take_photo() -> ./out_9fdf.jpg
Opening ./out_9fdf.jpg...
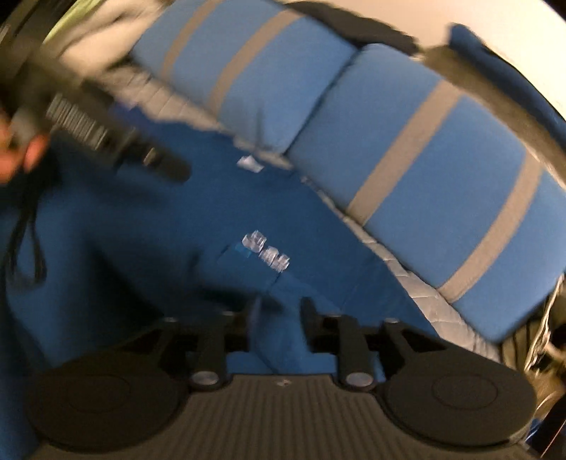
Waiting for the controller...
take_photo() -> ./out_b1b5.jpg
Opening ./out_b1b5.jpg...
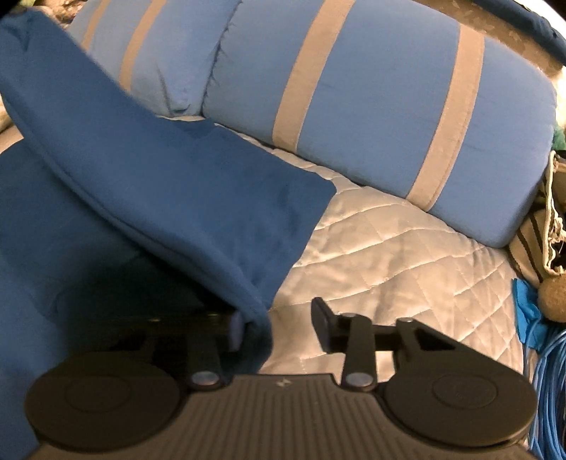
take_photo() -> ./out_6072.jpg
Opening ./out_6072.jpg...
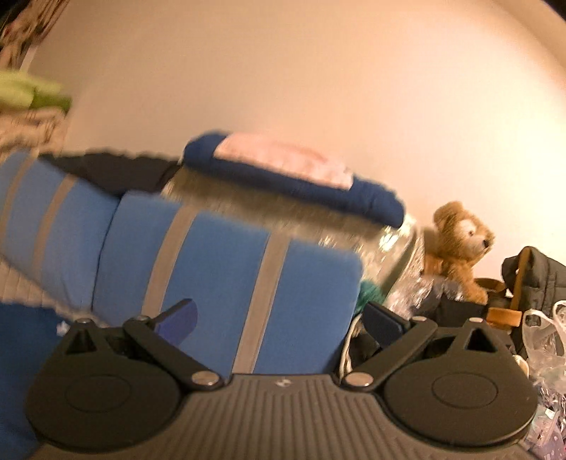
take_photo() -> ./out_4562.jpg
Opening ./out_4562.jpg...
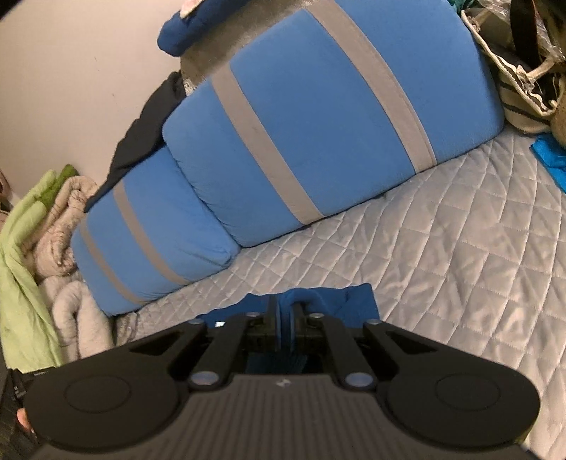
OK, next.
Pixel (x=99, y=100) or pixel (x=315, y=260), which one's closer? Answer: pixel (x=315, y=260)
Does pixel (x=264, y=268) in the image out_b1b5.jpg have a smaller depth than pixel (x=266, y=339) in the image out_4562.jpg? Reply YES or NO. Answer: NO
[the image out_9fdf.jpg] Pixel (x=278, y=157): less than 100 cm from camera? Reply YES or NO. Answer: YES
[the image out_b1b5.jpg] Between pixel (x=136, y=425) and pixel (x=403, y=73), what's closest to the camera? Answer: pixel (x=136, y=425)
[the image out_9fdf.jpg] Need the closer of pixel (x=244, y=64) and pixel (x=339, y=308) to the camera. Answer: pixel (x=339, y=308)
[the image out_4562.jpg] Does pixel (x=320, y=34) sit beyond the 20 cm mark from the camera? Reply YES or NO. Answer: YES
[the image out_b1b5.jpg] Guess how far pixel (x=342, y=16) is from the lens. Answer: 27.2 cm
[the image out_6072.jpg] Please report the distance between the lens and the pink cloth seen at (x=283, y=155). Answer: 60.2 cm
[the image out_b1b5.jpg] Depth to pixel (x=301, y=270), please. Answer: 22.1 cm
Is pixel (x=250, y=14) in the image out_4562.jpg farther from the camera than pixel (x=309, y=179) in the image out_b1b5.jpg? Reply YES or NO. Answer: YES
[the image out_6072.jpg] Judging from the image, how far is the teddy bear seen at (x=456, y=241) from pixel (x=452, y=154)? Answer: 32.5 cm
